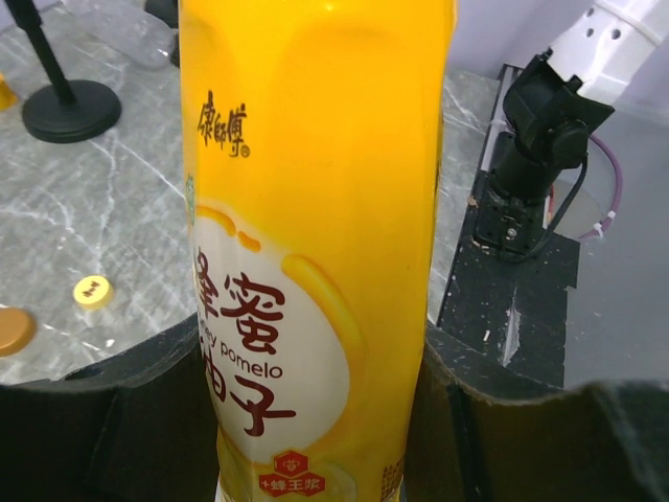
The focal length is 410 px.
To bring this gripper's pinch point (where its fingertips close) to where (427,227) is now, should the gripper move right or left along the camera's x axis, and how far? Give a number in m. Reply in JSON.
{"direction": "right", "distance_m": 0.022}

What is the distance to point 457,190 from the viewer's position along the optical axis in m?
0.49

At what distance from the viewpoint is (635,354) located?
1.237 feet

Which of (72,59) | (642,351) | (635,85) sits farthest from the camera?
(635,85)

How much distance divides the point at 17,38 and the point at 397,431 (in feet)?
2.54

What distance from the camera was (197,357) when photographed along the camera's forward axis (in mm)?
94

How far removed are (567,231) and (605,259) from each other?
0.05m

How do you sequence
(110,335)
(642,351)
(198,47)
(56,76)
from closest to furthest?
1. (198,47)
2. (110,335)
3. (642,351)
4. (56,76)

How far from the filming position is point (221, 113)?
0.06 m

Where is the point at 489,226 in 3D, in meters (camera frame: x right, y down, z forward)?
(0.170, -0.030, 0.444)

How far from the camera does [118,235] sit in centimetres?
40.6

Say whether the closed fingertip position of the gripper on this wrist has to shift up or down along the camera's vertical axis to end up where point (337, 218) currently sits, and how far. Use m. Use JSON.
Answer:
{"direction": "up", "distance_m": 0.023}

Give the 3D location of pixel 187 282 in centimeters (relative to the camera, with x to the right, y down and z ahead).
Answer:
(-13.6, 2.7, 38.2)

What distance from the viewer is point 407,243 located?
0.227 ft

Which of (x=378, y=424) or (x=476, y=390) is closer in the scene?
(x=476, y=390)

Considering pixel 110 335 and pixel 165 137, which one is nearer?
pixel 110 335

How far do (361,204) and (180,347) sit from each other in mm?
57

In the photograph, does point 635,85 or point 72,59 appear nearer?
point 72,59

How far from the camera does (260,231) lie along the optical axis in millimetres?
64

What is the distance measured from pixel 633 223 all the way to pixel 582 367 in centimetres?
22.1

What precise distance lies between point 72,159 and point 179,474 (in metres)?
0.48

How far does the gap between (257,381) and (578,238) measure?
477 mm

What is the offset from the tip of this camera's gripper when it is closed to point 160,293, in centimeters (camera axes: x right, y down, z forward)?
(-15.2, 1.9, 22.5)

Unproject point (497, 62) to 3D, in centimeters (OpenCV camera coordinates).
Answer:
(26.8, -31.2, 66.2)

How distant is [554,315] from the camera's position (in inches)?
15.44

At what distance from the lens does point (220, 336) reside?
7.8cm

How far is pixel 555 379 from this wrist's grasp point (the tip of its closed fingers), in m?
0.30
